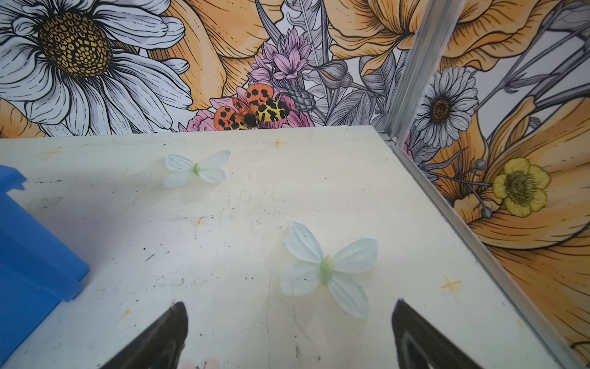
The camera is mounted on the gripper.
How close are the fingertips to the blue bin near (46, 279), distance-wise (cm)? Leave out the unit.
21.1
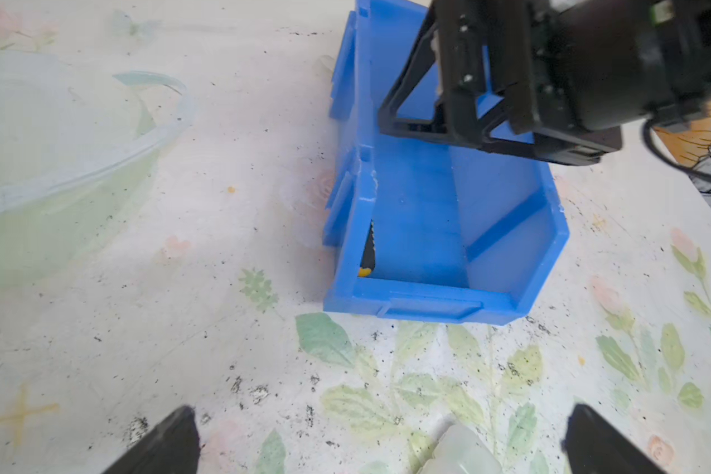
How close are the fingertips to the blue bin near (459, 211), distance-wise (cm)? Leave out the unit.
29.0
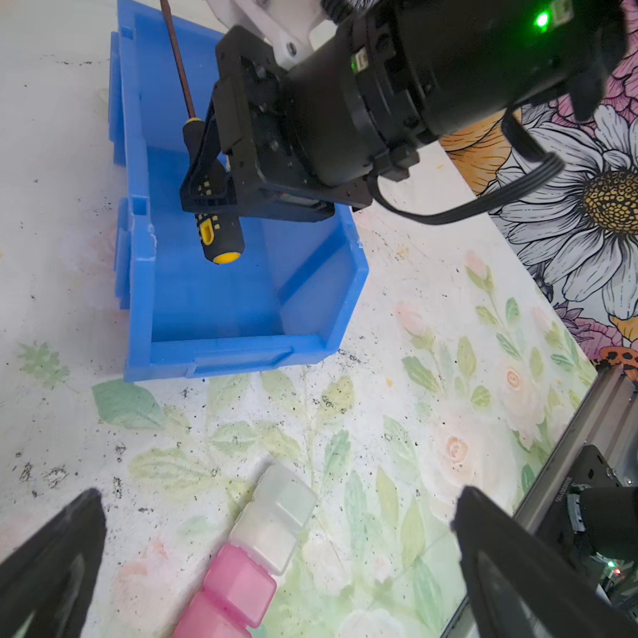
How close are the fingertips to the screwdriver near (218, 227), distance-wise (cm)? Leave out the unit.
16.7
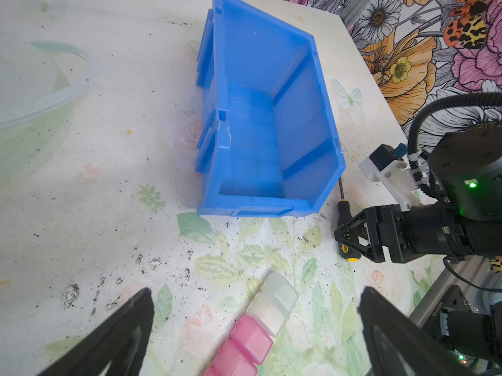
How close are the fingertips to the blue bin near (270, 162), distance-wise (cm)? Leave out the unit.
24.7
